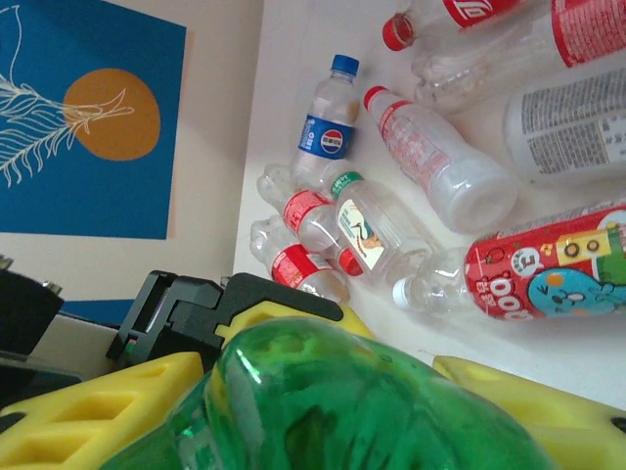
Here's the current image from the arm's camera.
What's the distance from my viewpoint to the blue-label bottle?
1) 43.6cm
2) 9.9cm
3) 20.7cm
1)
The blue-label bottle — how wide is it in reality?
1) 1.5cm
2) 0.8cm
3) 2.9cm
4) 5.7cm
4)
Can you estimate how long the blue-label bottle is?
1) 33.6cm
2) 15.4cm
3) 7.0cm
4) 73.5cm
2)
